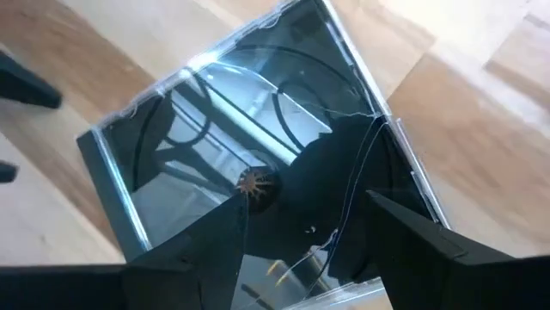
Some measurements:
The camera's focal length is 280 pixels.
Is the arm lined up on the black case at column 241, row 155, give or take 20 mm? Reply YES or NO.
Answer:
NO.
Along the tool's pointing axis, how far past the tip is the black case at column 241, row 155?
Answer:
30 mm.
